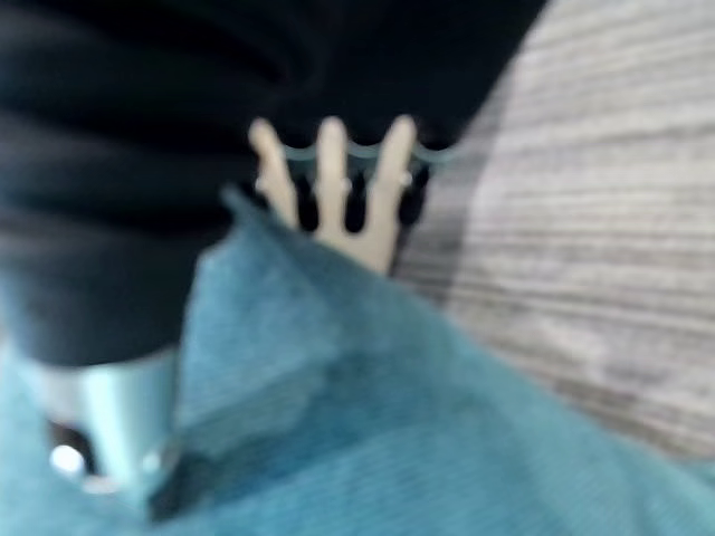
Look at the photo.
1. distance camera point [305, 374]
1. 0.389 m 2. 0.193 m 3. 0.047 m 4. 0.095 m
4
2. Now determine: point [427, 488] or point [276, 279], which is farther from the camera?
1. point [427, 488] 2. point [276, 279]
2
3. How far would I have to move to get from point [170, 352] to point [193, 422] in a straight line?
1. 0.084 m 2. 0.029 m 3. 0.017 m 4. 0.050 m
2
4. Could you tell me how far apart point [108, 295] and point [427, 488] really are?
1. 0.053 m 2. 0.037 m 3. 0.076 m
3
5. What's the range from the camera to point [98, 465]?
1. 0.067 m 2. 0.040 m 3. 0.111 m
1
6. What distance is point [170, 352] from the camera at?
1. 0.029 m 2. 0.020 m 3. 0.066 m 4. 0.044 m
3
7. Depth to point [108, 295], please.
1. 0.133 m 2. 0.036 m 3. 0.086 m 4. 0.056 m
4
